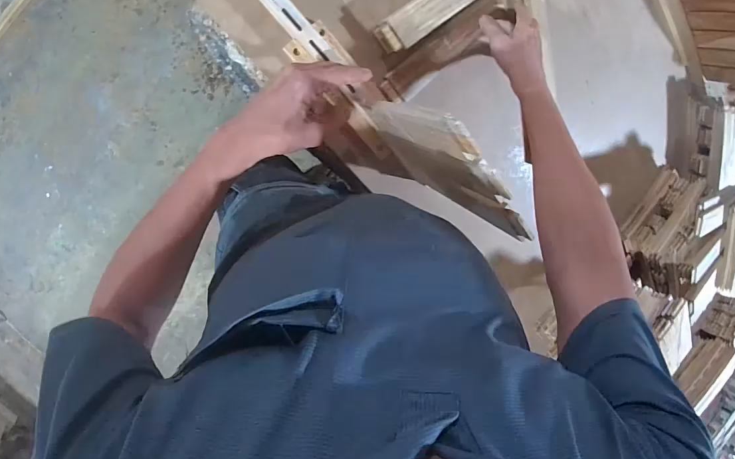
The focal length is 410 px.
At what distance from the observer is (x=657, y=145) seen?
75.8 centimetres

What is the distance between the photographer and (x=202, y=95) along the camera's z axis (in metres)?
1.15

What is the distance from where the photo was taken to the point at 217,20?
445mm

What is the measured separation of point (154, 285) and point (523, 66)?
1.577ft

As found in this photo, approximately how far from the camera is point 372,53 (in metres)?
0.51

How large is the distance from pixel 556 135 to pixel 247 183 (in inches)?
16.48

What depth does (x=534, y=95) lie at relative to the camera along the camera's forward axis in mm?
429

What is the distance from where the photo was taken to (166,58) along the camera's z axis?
43.53 inches

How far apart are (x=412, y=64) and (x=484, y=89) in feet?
0.40

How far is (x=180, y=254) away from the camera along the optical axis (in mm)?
368

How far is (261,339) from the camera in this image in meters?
0.24

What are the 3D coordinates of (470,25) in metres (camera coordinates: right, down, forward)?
(0.150, -0.289, 0.521)

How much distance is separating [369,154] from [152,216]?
0.30 m

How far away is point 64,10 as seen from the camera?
89.2cm

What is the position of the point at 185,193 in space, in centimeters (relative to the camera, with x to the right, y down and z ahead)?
(-17.0, -2.9, 35.5)

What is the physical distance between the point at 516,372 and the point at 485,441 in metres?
0.06

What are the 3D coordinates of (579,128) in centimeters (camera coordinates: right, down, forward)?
(39.1, -17.3, 66.5)
